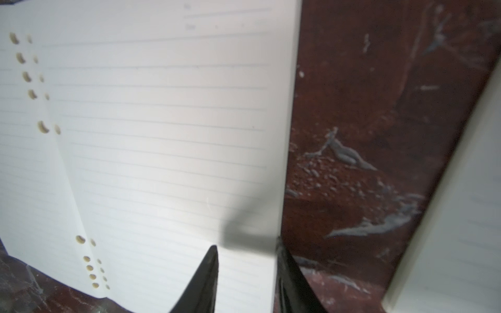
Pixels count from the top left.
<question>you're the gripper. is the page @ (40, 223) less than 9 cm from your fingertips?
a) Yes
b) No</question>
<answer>b)</answer>
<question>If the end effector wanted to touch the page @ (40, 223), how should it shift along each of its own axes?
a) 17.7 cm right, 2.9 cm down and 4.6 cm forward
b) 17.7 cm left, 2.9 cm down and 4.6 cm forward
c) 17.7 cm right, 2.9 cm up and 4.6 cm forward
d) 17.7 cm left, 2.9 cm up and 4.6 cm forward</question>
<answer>b)</answer>
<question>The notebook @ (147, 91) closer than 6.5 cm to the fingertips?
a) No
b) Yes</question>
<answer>a)</answer>
